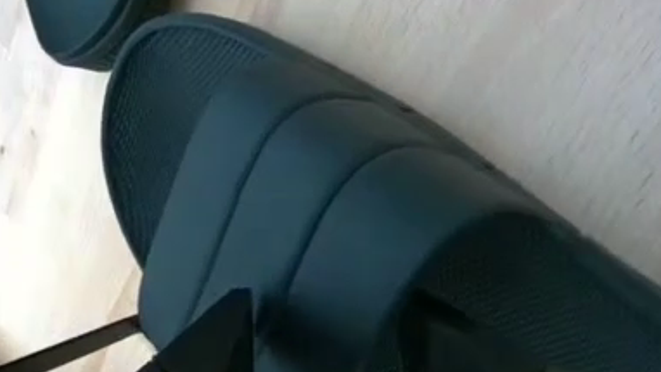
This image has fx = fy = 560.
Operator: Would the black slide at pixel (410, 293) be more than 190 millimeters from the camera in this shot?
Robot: no
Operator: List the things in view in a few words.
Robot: Dark slide sandal, part of another dark item, thin dark strip, gripper fingers, pale wood-look surface
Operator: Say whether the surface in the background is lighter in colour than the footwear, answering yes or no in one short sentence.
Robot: Yes, the surface is much lighter than the footwear.
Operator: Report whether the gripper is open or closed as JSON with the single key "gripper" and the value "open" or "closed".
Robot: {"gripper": "open"}
